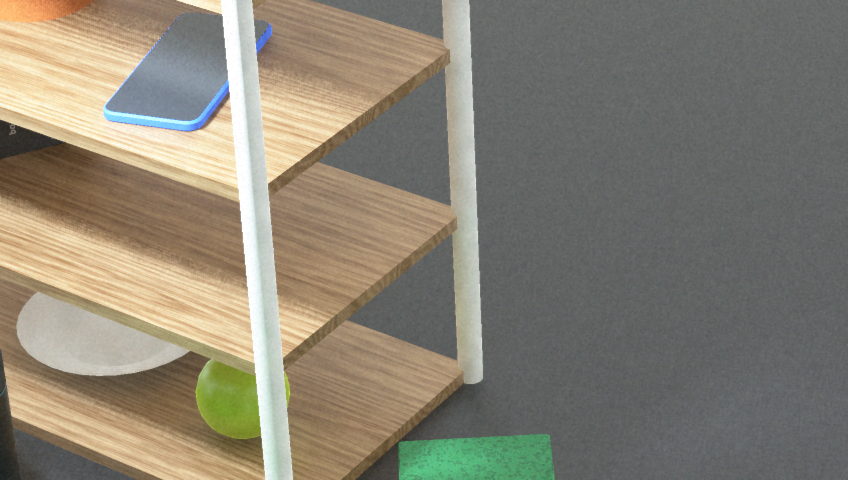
Would you say the point at (89, 33) lies more than 4 m from where the camera is? Yes or no?

no

Please give distance of the point at (525, 444) from the phone at (179, 76). Report lengths in m. Just the number.

0.38

The phone at (179, 76): more than 3 m from the lens or not? Yes or no?

no

Is the point at (55, 188) more distant from the camera than 5 m? Yes or no?

no

Give the depth of the point at (163, 236) relative to the camera. Report lengths in m. Just the number.

2.10

Compute the depth of the point at (525, 444) in camera coordinates. Report lengths in m. Just the number.

2.07

What's the distance to the point at (664, 221) from the camera position in m? Just the number.

2.38

Report the point-to-point distance between the point at (163, 236) and the point at (194, 475). Report lengths in m. Just the number.

0.18

